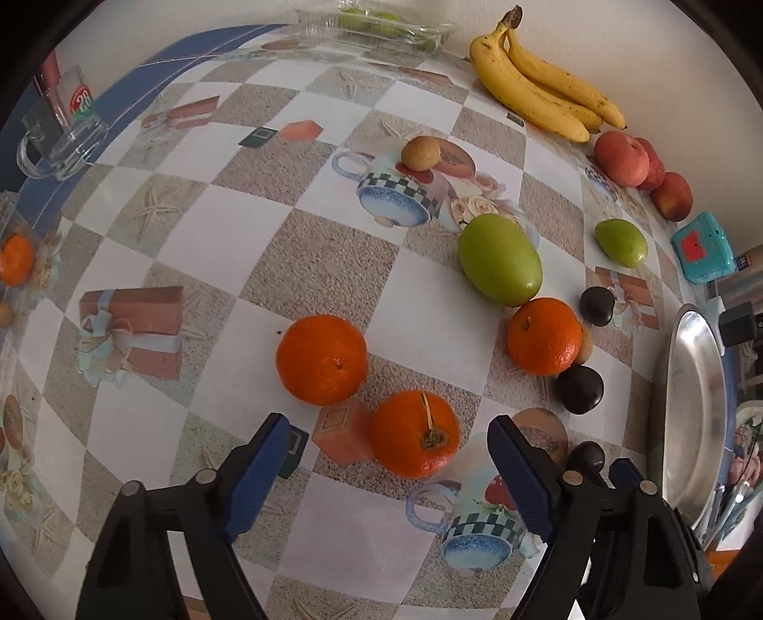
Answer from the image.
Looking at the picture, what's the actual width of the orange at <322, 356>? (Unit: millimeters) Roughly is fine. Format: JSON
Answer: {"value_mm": 35}
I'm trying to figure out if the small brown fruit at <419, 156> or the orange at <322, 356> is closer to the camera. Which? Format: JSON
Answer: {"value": "orange"}
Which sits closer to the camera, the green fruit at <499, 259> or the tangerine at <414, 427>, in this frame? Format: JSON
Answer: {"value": "tangerine"}
